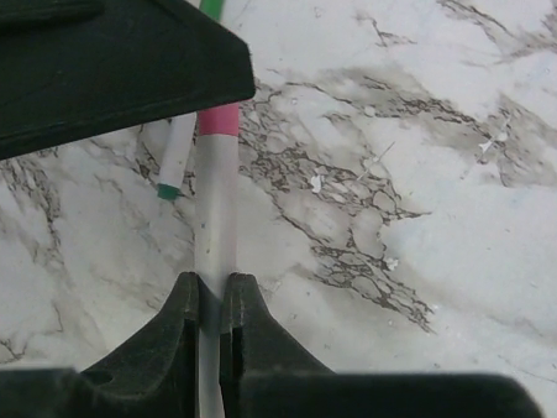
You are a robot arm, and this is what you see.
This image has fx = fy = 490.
- Assess if point column 473, row 328 is at a larger distance from the camera than point column 253, row 292.
- Yes
- Guess how far point column 166, row 197 is from the lens. In millimetres, please. Roughly is fine.
- 254 millimeters
- How far is point column 427, row 291 from where the picture was taken? In millimetres, please. Roughly is fine.
- 244 millimeters
